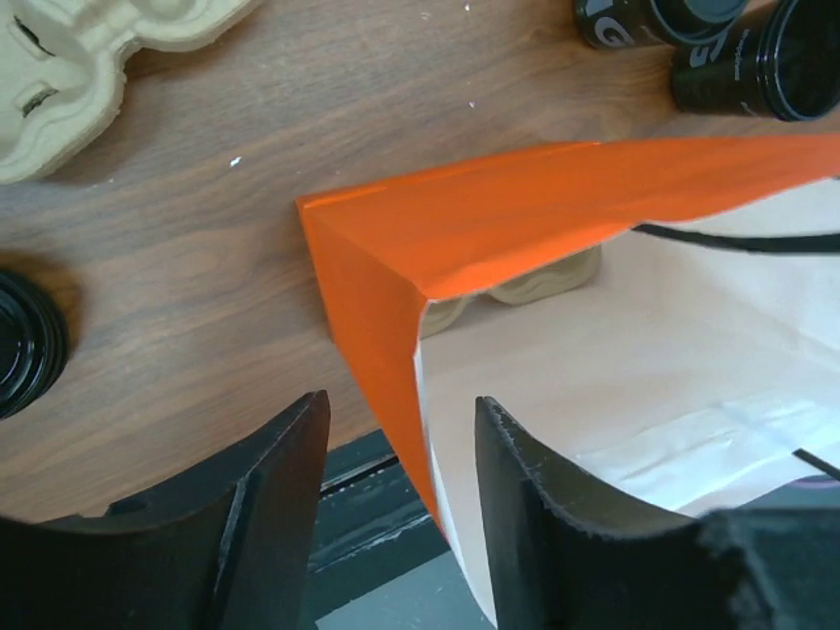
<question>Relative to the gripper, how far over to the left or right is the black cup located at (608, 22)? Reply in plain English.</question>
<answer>13.5 cm to the right.</answer>
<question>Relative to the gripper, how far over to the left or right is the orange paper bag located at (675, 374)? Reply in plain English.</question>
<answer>14.8 cm to the right.</answer>
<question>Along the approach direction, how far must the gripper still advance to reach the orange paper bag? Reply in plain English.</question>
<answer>8.7 cm.</answer>
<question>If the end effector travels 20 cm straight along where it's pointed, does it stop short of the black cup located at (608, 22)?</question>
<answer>yep</answer>
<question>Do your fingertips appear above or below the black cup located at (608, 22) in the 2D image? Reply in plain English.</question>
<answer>The fingertips appear below the black cup located at (608, 22) in the 2D image.</answer>
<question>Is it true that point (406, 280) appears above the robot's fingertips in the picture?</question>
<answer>Yep.</answer>
